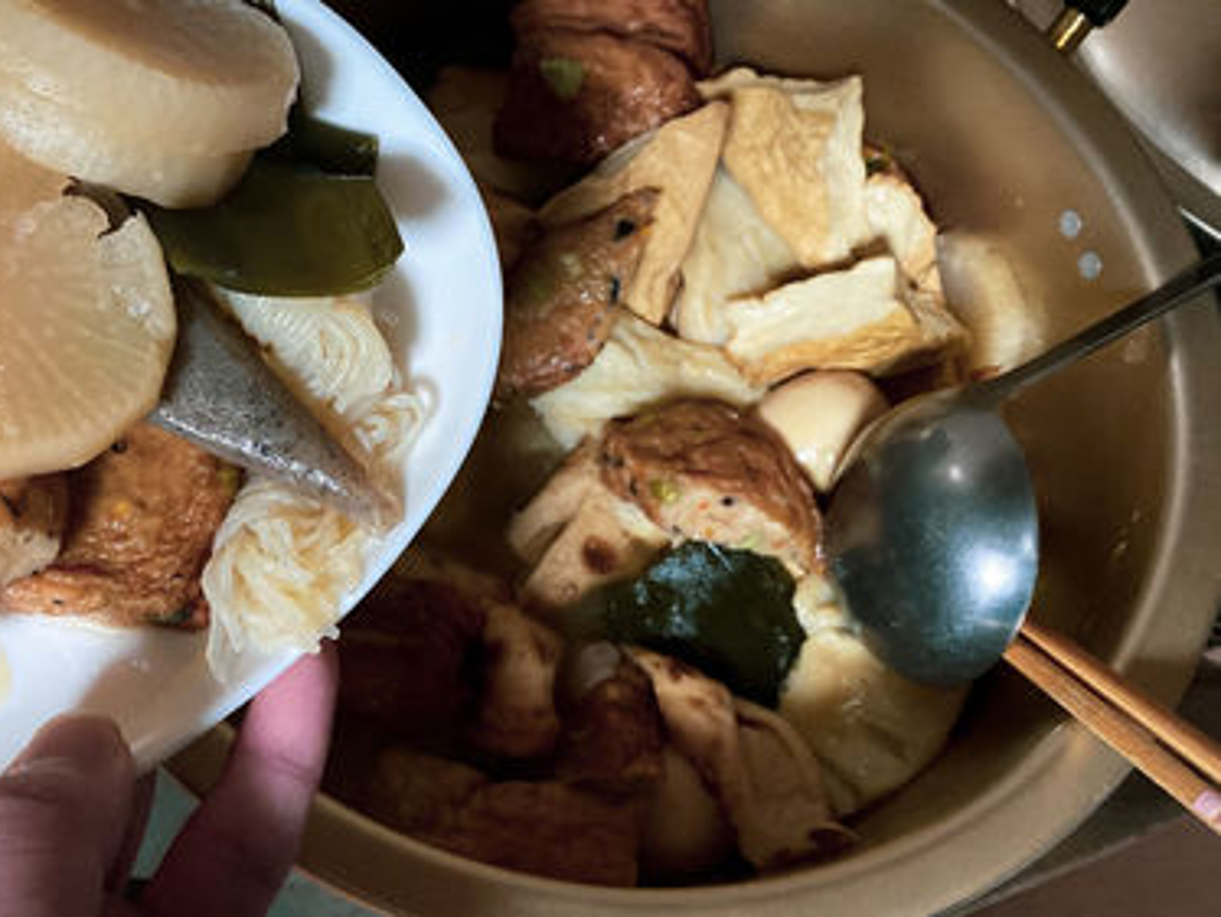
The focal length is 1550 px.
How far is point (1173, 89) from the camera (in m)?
0.50
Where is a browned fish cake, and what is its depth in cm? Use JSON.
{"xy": [507, 817], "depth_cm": 36.0}
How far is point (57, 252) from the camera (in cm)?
28.1
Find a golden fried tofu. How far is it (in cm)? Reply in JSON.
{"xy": [840, 324], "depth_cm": 40.8}
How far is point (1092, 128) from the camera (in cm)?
39.9
